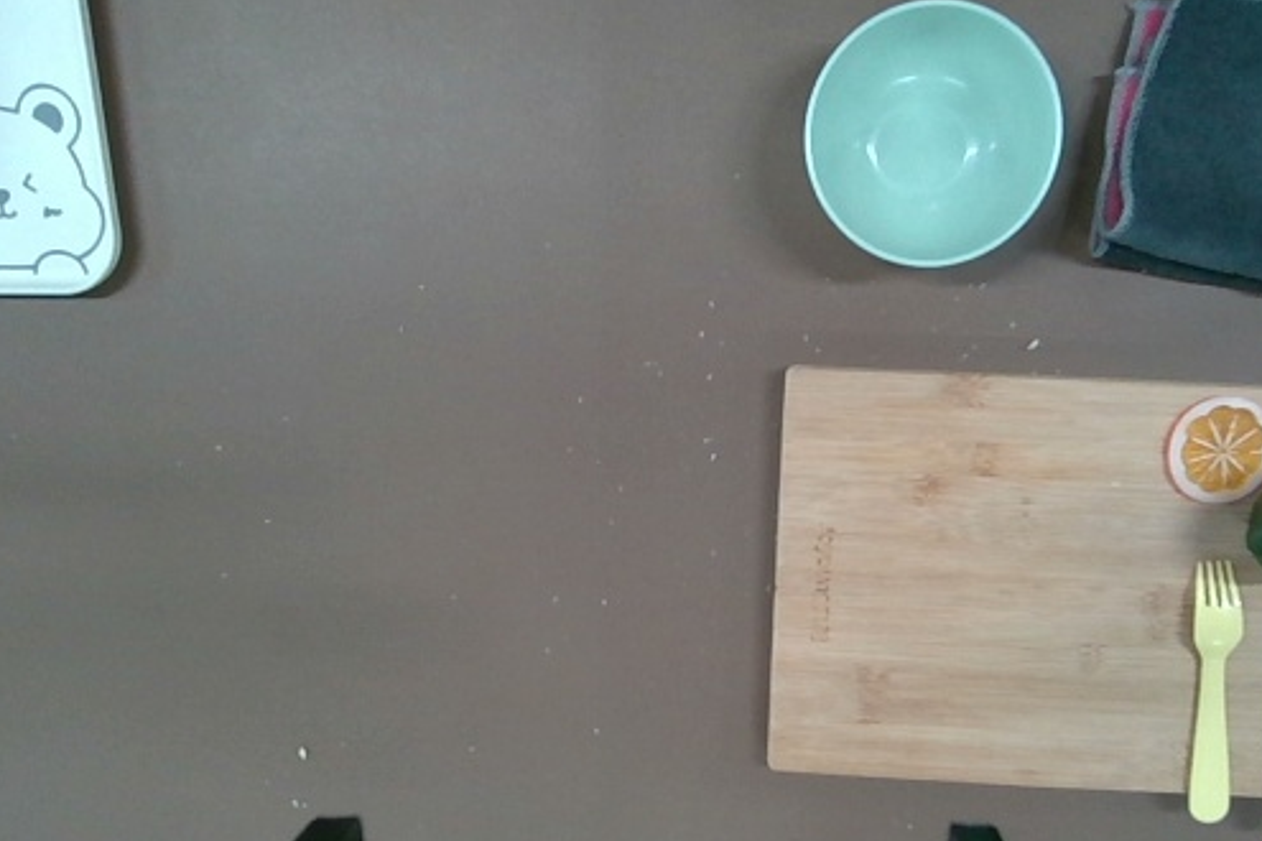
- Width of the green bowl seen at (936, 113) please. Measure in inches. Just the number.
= 4.7
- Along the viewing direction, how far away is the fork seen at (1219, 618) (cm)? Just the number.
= 53.0
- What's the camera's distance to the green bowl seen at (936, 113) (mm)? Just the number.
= 489
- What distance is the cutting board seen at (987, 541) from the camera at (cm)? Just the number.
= 54.0
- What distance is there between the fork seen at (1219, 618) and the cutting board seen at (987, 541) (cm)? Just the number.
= 13.1
